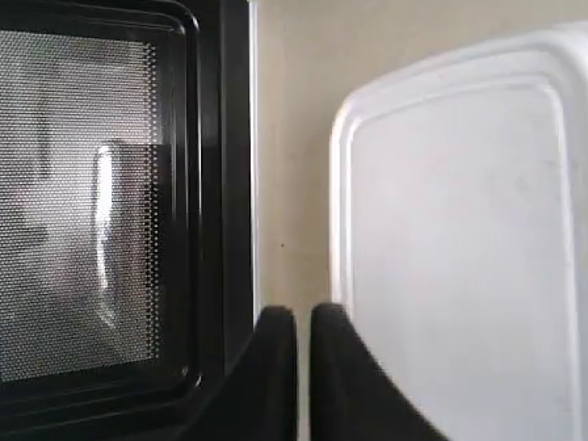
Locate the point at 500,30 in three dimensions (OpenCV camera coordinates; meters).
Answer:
(0.088, -0.081, 0.273)

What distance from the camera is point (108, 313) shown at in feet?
1.440

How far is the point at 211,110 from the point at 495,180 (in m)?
0.286

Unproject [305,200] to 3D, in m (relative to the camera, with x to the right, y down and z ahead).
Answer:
(0.007, -0.014, 0.429)

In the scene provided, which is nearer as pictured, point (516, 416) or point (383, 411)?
point (383, 411)

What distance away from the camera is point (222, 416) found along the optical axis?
0.081 m

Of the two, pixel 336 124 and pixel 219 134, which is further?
pixel 219 134

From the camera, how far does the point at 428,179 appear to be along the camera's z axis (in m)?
0.223

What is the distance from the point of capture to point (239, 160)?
45.9 cm

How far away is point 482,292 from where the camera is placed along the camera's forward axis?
0.664 feet

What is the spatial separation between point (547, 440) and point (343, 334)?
0.356ft

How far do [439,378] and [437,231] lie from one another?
0.049 m

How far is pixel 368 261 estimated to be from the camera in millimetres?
255

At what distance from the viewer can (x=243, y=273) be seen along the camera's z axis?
465mm

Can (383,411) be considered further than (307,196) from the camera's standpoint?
No

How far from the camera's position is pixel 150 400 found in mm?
451

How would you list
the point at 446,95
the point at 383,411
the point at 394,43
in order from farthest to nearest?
the point at 394,43 → the point at 446,95 → the point at 383,411

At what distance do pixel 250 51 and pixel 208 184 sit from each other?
10.1cm

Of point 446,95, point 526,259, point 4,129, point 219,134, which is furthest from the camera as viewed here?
point 219,134

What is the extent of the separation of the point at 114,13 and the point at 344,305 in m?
0.271

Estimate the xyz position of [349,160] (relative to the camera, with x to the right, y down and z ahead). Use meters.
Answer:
(0.023, -0.025, 0.266)

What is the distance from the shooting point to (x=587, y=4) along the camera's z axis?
0.772ft

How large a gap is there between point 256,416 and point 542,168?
13.0cm
